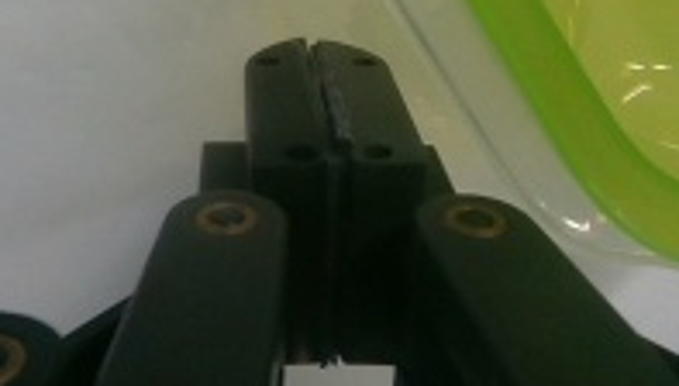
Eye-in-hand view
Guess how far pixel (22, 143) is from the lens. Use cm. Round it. It's roughly 11 centimeters from the lens.
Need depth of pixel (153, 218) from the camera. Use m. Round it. Somewhere near 0.12 meters.
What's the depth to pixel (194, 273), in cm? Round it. Depth: 7 centimeters.
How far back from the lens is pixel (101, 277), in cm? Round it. Roughly 11 centimeters from the viewpoint.
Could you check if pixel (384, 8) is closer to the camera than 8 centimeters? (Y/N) N
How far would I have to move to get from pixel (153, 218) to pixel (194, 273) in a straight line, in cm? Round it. Somewhere around 5 centimeters.
